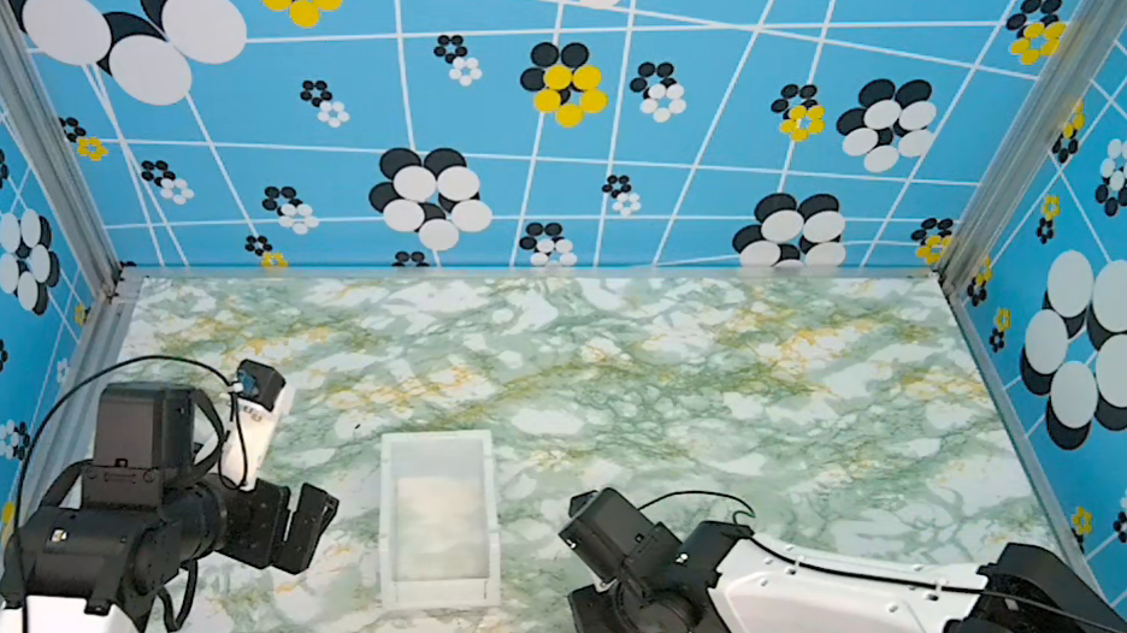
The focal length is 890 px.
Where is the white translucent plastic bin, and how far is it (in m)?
(441, 524), 0.982 m
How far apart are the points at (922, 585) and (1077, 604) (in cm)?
7.5
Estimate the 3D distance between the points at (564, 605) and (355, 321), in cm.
46.5
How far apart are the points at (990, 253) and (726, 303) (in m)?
0.35
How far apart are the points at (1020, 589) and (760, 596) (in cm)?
15.2
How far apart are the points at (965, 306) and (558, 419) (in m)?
0.63
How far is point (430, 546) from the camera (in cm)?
96.7
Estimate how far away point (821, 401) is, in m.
1.09
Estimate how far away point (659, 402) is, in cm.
109.3
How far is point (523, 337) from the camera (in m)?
1.16
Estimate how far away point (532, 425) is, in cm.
107.0
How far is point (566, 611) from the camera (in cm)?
92.1
